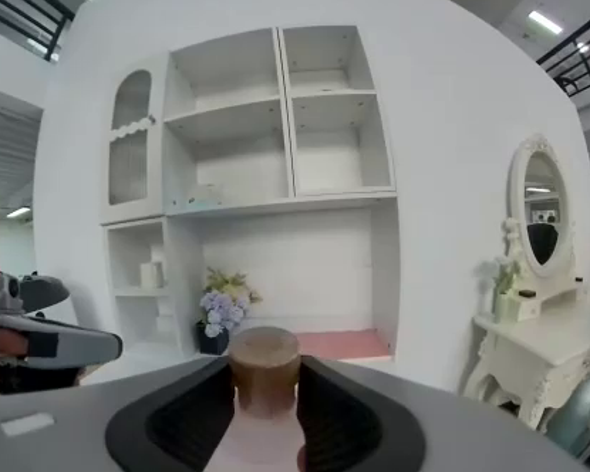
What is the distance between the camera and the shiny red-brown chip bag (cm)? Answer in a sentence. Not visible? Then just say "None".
None
Depth to the pink mat, please. I need it in cm. Tell me briefly. Not visible? Then just say "None".
Estimated at 71.7 cm.
